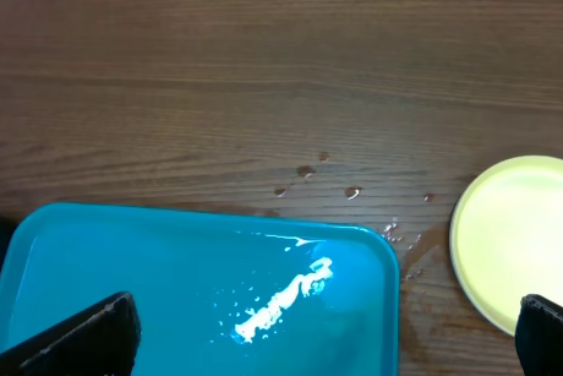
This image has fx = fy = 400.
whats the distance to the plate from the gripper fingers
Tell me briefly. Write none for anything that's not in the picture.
From the fingertips, the distance to the plate comes to 39.4 centimeters.
